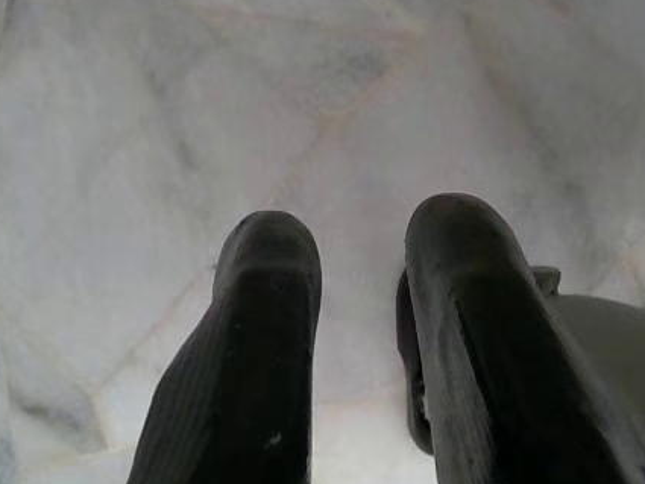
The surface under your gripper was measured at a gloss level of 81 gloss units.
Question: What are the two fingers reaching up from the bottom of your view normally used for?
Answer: They are normally used for gripping and holding objects.

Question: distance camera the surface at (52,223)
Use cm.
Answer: Approximately 68.5 cm

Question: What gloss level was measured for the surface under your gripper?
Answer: 81 gloss units

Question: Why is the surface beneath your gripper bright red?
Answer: The surface isn't bright red; it is a pale whitish grey with faint veins.

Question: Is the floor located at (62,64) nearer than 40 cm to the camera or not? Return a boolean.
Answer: False

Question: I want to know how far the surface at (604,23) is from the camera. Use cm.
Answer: Approximately 62.9 cm

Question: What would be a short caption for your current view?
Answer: Gripper fingers over a marble-patterned surface

